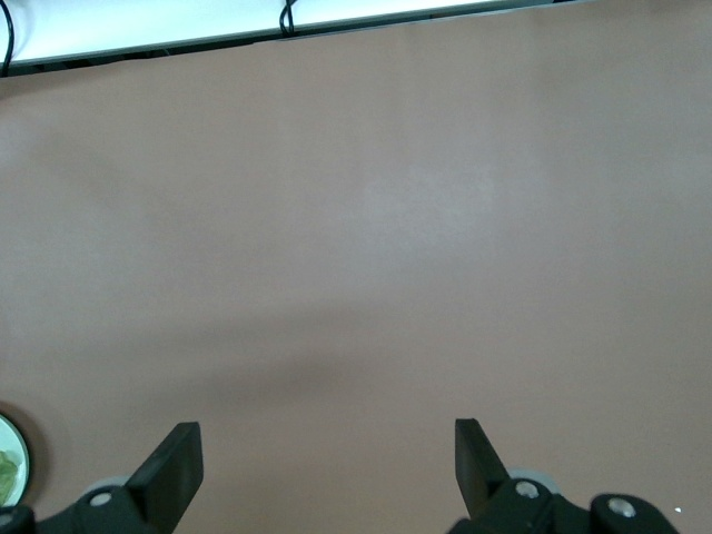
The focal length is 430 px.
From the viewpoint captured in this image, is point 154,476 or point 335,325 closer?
point 154,476

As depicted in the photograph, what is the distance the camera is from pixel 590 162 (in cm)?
64.9

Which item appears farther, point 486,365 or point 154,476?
point 486,365

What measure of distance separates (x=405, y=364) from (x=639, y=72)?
56.4 cm

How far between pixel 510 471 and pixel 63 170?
832 mm

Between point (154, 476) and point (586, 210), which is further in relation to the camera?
point (586, 210)

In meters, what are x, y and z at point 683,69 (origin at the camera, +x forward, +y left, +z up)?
(0.641, -0.488, 0.299)

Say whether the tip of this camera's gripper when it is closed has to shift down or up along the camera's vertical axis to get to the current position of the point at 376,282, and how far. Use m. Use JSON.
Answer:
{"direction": "up", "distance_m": 0.040}

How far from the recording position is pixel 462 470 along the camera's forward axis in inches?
5.45

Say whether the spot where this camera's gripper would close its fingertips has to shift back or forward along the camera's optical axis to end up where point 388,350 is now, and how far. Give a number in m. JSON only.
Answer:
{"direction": "forward", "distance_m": 0.497}

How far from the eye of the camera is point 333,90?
25.53 inches

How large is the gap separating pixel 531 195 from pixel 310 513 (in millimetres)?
599

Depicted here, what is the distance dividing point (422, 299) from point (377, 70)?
0.35 metres

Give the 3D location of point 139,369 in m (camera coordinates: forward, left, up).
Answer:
(0.665, 0.340, -0.157)

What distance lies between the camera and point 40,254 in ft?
2.16

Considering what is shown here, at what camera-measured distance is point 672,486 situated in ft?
2.18

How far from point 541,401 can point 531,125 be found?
0.42 metres

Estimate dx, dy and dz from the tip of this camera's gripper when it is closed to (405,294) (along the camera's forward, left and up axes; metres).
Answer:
(0.495, -0.082, 0.021)

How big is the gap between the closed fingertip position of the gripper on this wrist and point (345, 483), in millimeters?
574

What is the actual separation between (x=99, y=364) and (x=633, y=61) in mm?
938

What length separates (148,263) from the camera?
2.162ft

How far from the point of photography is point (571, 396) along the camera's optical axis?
2.171ft

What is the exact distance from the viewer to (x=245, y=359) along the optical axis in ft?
2.17

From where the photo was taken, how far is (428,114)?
0.65 meters

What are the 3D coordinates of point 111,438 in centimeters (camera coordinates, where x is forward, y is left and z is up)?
(66.9, 38.7, -26.7)
